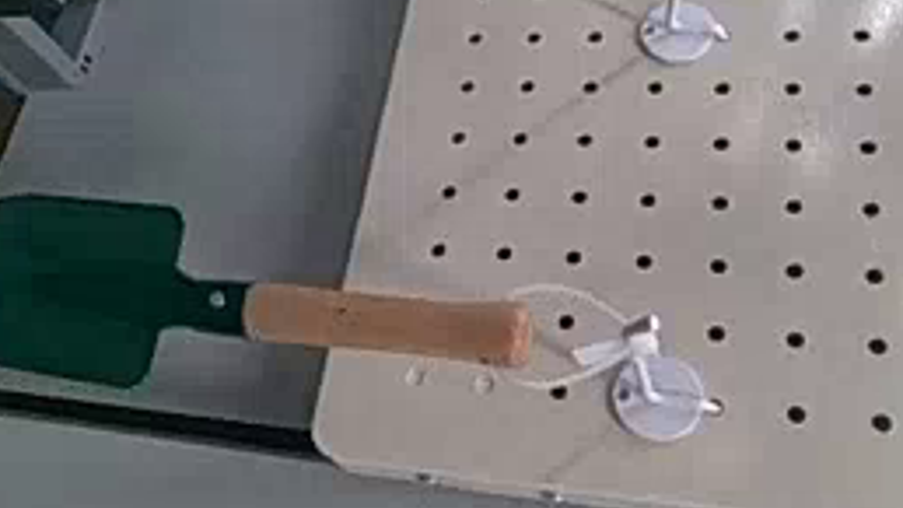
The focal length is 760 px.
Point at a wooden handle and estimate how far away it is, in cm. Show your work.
Position in the image: (477, 331)
Endpoints: (245, 314), (528, 335)
Size in the image = √((528 − 245)² + (335 − 314)²) = 284 px
Physical size ≈ 8.7 cm
Depth = focal length × physical size ÷ size in the image = 760 × 8.7 ÷ 284 = 23.3 cm
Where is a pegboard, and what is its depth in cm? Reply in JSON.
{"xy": [873, 190], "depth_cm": 30.2}
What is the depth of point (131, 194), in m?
0.425
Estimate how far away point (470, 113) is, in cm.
35.4
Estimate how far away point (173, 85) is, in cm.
44.8
